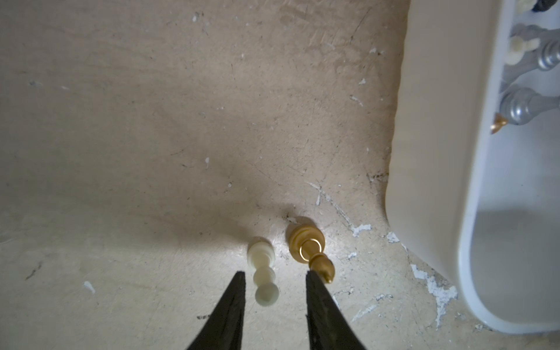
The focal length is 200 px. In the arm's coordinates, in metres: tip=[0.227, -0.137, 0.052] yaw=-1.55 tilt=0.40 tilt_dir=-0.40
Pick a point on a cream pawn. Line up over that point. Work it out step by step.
Cream pawn: pixel (261, 250)
Where the gripper would land: (268, 245)
Gap right in the picture ≈ -0.005 m
Gap up in the picture ≈ -0.002 m
Picture right, in the arm's axes = (cos(yaw), sin(yaw)) = (cos(-1.55), sin(-1.55)) = (0.021, -1.000)
Picture up, in the arm's axes = (-sin(yaw), cos(yaw)) = (1.000, 0.021)
Move = gap right × picture right + gap up × picture up = -0.005 × (0.021, -1.000) + (-0.002) × (1.000, 0.021) = (-0.002, 0.005) m
New position = tip + move = (0.227, -0.137) + (-0.002, 0.005) = (0.225, -0.132) m
Distance to move = √((-0.002)² + 0.005²) = 0.005 m
Already lined up (within 0.02 m)? 0.005 < 0.02, so yes
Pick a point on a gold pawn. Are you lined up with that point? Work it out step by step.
Gold pawn: pixel (305, 242)
Where the gripper would land: (268, 245)
Gap right in the picture ≈ 0.023 m
Gap up in the picture ≈ 0.004 m
Picture right, in the arm's axes = (cos(yaw), sin(yaw)) = (cos(-1.55), sin(-1.55)) = (0.021, -1.000)
Picture up, in the arm's axes = (-sin(yaw), cos(yaw)) = (1.000, 0.021)
Move = gap right × picture right + gap up × picture up = 0.023 × (0.021, -1.000) + 0.004 × (1.000, 0.021) = (0.004, -0.023) m
New position = tip + move = (0.227, -0.137) + (0.004, -0.023) = (0.231, -0.160) m
Distance to move = √(0.004² + (-0.023)²) = 0.023 m
Lined up (within 0.02 m)? 0.023 ≥ 0.02, so no
